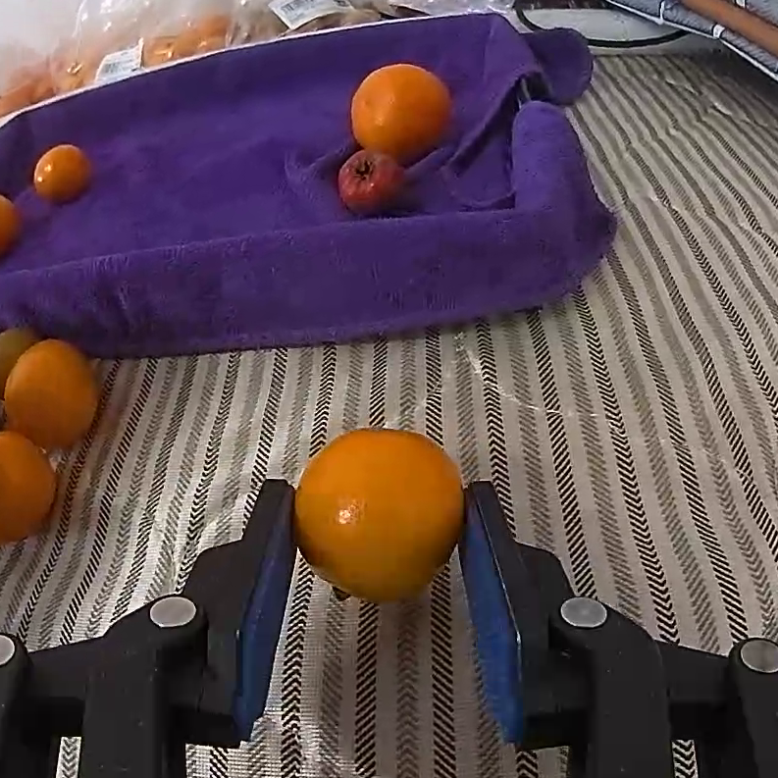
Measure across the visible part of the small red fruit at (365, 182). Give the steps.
Actual size ≈ 2.3 cm
Edge pixels: (337, 182), (403, 182)
Size in pixels = 403 - 337 = 66 px
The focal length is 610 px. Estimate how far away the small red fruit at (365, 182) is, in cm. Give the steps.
Depth = focal length * actual size / size in pixels = 610 * 2.3 / 66 = 21.3 cm
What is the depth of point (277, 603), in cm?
9.1
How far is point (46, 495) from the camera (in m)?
0.152
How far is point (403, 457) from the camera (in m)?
0.109
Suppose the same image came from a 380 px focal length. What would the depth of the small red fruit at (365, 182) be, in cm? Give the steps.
Depth = focal length * actual size / size in pixels = 380 * 2.3 / 66 = 13.2 cm
